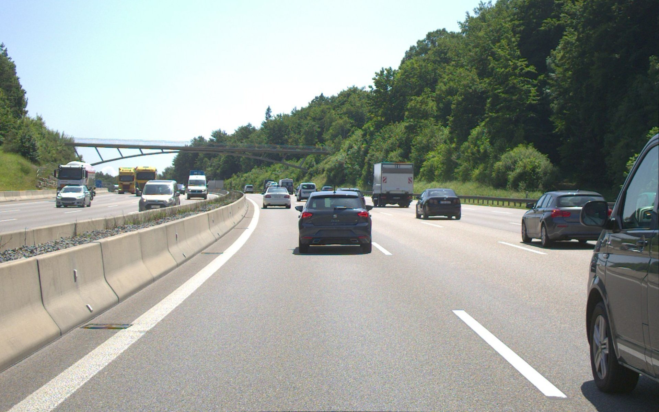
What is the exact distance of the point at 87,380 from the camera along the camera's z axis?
9.40 meters

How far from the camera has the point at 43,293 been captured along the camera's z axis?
38.3 ft

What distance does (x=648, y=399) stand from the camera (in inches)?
300

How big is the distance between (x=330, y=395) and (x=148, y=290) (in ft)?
28.9

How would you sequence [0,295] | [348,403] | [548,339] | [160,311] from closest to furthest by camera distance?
[348,403]
[0,295]
[548,339]
[160,311]

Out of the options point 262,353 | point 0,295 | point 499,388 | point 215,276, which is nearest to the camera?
point 499,388

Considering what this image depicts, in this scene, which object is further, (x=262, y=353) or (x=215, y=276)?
(x=215, y=276)

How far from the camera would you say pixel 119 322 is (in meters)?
13.4

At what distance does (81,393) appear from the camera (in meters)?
8.74

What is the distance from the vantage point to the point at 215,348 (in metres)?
11.2

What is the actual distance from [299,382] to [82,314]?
14.2 ft

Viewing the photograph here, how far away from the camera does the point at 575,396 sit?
8.57m

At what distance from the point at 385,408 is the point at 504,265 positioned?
15.1 metres

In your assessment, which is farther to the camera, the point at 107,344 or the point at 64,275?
the point at 64,275

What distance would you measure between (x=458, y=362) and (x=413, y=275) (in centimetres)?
1000

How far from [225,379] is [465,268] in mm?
13018

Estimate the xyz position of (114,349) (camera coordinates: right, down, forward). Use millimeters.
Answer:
(-2017, 1390, 11132)

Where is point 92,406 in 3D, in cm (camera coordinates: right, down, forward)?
(-165, 143, 828)

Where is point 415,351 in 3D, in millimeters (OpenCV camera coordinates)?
(828, 1392, 11041)

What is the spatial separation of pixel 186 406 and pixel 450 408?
1834mm

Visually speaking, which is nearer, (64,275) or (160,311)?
(64,275)

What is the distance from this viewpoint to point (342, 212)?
25.5 meters

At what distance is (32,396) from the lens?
8670 millimetres
